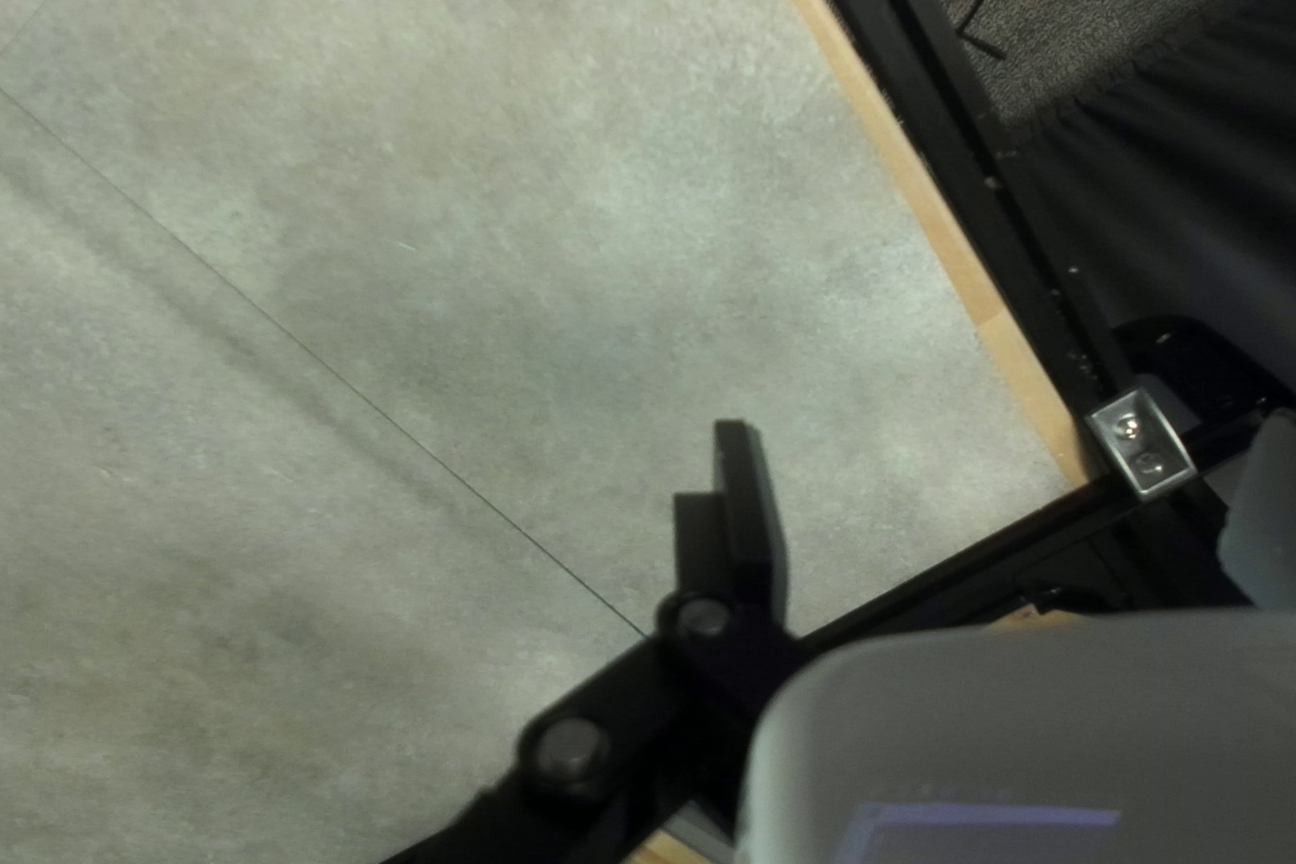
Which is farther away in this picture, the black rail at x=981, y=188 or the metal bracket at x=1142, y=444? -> The metal bracket.
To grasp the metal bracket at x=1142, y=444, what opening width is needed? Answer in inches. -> Approximately 0.8 inches.
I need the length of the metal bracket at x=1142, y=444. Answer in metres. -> Approximately 0.034 metres.
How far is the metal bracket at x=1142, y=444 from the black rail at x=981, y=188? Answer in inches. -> Approximately 4.1 inches.
